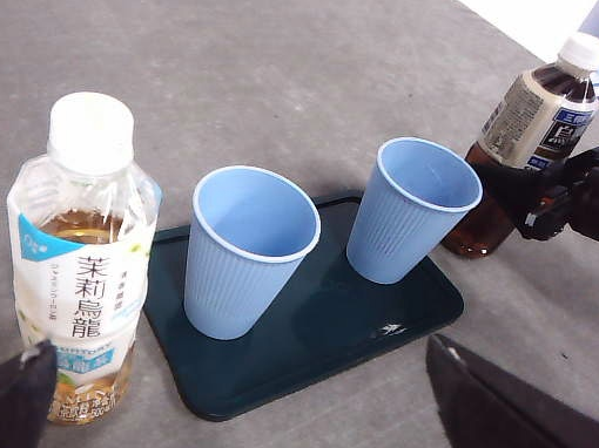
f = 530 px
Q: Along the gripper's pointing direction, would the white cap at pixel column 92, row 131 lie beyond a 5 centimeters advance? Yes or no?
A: Yes.
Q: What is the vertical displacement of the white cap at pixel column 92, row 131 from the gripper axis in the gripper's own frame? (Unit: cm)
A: up: 3.4
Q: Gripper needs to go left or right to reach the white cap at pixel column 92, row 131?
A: left
